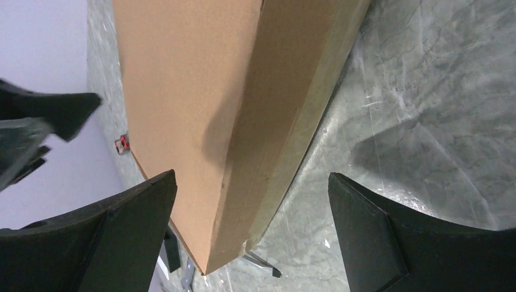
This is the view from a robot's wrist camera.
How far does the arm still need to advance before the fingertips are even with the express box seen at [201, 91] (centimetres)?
~3.0 centimeters

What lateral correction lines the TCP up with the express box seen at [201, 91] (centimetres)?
2.7 centimeters to the left

